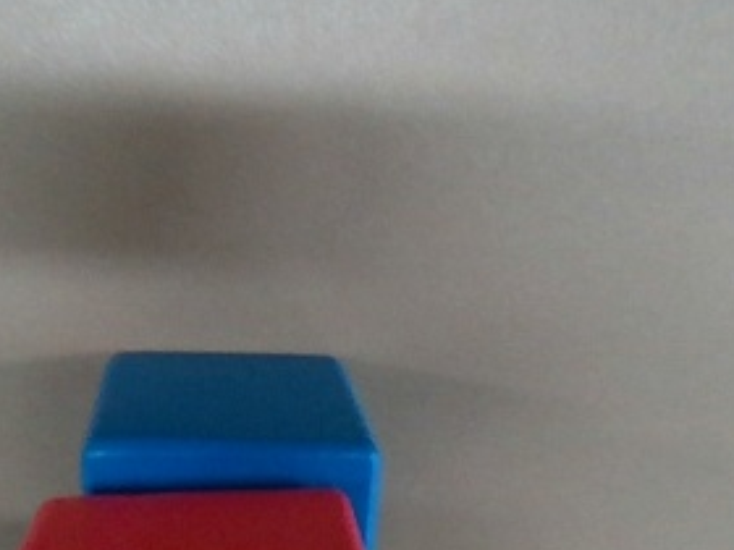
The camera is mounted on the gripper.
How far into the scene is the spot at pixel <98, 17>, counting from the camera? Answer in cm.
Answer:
18.8 centimeters
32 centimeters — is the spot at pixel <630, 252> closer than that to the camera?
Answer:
yep
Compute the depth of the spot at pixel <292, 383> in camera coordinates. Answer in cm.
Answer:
19.4 centimeters
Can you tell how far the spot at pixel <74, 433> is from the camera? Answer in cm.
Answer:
20.5 centimeters
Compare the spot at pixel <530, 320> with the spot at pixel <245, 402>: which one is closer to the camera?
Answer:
the spot at pixel <245, 402>
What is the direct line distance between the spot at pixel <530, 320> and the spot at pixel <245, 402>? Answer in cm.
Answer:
6.6 centimeters
